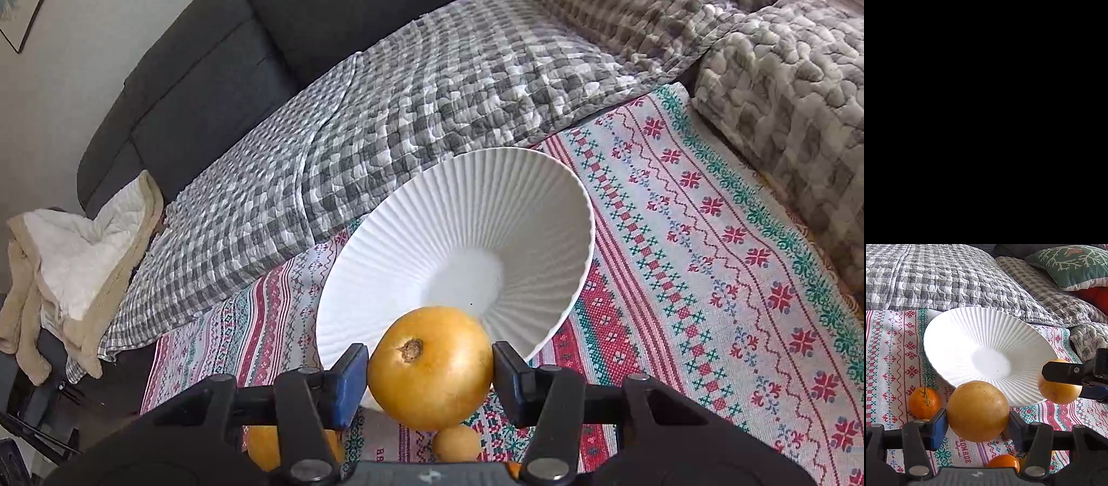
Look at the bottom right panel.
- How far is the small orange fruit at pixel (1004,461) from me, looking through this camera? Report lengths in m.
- Approximately 0.183 m
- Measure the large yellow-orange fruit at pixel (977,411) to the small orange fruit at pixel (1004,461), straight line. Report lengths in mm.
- Approximately 95 mm
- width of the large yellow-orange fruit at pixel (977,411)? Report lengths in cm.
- Approximately 4.2 cm
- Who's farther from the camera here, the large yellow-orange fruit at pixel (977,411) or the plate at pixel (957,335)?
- The plate
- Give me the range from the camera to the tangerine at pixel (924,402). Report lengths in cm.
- Approximately 20.5 cm
